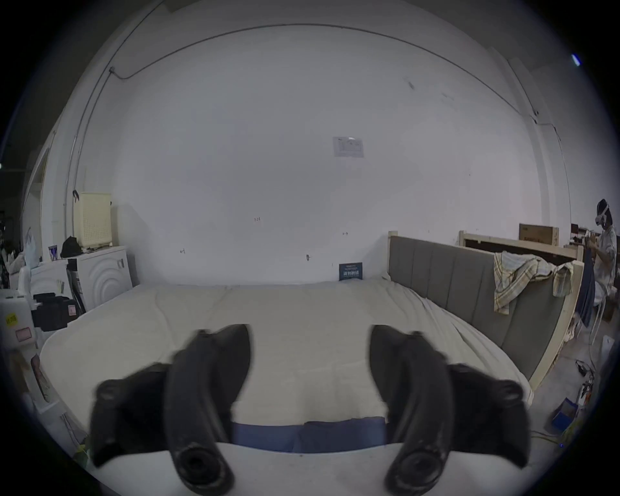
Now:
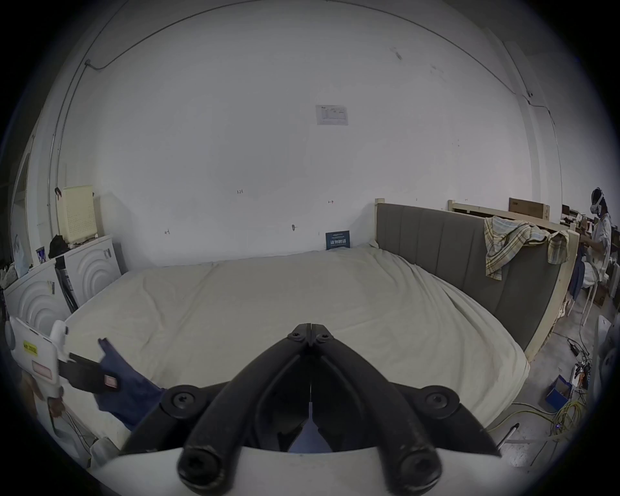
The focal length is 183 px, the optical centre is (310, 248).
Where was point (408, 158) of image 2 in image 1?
[421, 190]
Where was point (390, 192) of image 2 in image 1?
[403, 225]
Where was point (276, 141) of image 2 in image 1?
[294, 171]
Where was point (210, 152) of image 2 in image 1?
[229, 178]
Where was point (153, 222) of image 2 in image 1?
[169, 240]
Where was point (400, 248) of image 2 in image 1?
[412, 282]
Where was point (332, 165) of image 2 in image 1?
[347, 197]
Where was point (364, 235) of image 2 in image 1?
[377, 268]
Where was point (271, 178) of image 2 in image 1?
[288, 208]
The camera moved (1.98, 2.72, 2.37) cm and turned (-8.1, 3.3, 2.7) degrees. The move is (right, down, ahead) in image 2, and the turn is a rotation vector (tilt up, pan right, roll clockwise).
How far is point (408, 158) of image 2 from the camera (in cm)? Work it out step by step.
Same point in image 1: (421, 190)
Lens distortion: too large to triangulate
Depth: about 121.7 cm
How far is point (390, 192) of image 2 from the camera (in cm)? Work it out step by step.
Same point in image 1: (403, 225)
Lens distortion: too large to triangulate
Depth: about 127.7 cm
